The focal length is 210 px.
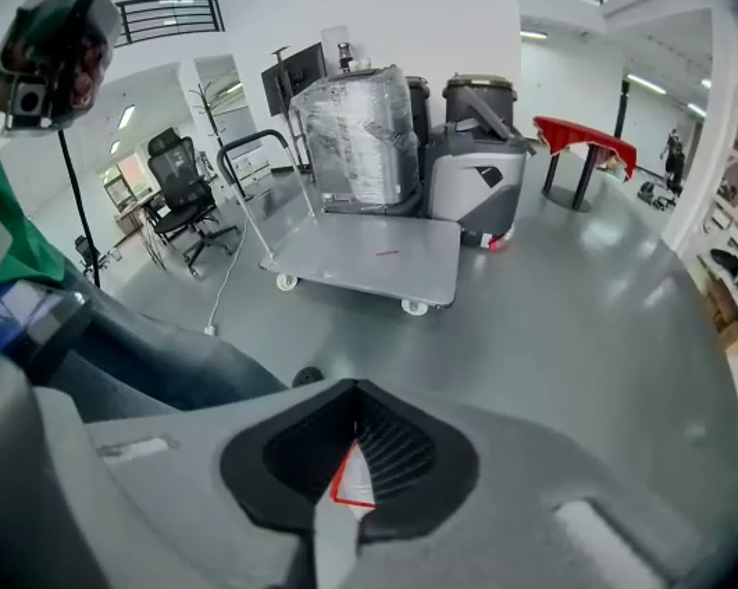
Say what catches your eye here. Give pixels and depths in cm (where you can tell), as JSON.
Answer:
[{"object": "jug", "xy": [352, 475]}, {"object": "cart", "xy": [375, 259], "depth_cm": 105.6}]

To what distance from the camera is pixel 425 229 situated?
1.176 metres

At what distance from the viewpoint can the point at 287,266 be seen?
3.649 feet

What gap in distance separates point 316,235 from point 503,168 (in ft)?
3.729

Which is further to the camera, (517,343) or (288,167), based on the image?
(288,167)

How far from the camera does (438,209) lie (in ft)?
3.965

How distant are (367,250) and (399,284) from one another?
297mm

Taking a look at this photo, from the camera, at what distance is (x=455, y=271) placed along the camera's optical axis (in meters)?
0.930

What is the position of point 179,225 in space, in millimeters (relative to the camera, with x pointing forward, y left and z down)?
(1256, 1509, -530)

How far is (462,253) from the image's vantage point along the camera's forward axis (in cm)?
127.7

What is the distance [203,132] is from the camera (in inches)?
81.39

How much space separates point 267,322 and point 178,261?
5.667 ft

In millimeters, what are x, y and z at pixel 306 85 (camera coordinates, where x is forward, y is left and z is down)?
(1759, 715, -2495)

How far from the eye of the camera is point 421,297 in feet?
2.827

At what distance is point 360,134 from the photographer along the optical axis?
40.55 inches

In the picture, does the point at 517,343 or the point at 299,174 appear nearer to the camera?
the point at 517,343

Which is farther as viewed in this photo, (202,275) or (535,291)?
(202,275)

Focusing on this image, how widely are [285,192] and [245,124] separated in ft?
12.110
